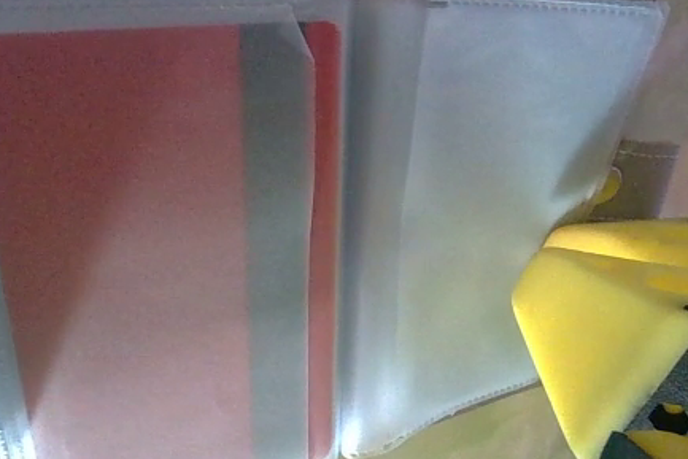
Prompt: A point one quarter of the way from the red card at (x=124, y=275) toward the grey strip at (x=275, y=243) lies on which side of the red card at (x=124, y=275), left or right?
Response: Right.

Prompt: If the grey strip at (x=275, y=243) were pushed straight toward the red card at (x=124, y=275), which way would it move from the camera's view, left or right?
Response: Left.

